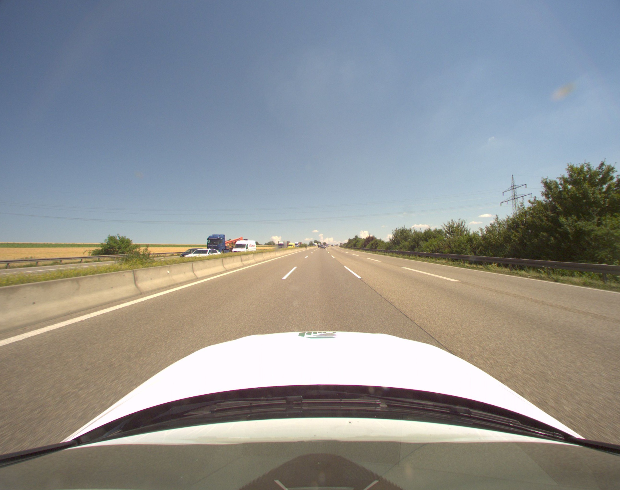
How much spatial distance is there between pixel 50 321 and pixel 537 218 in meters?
22.3

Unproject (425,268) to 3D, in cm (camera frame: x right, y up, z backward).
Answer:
(718, -158, -1497)

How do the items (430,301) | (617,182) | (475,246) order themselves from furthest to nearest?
1. (475,246)
2. (617,182)
3. (430,301)

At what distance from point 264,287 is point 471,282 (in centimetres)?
821

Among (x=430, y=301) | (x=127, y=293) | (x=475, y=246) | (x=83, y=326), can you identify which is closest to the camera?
(x=83, y=326)

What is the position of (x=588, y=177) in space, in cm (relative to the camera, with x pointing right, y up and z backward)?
(1544, 368, -1307)

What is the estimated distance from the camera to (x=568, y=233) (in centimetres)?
1266

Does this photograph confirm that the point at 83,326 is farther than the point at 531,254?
No

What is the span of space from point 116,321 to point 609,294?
1311cm

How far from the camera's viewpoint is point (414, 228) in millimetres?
37990

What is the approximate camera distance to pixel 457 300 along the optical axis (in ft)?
20.8

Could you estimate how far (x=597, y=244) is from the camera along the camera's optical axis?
11850 millimetres

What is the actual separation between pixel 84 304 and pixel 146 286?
86.8 inches

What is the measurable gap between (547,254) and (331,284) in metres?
13.6

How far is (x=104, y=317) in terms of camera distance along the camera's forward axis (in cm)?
513

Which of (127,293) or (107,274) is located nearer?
(107,274)

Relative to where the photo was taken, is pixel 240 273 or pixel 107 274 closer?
pixel 107 274

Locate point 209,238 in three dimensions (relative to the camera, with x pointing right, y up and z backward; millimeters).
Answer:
(-19488, 849, -43222)

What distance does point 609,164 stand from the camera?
12804 mm

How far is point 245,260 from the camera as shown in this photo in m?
19.0

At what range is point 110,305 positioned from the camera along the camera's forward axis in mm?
6200

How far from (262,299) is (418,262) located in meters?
17.5

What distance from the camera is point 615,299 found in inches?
246
